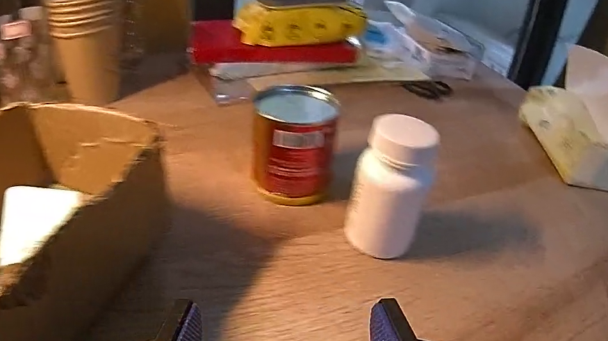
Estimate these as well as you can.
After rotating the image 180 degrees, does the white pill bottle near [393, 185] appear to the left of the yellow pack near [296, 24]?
Yes
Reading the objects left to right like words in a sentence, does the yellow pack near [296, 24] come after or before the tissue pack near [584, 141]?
Before
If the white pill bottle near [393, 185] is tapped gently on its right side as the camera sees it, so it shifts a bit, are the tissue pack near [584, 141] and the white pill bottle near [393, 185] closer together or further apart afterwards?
Further apart
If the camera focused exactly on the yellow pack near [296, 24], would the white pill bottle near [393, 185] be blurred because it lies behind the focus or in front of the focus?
In front of the focus
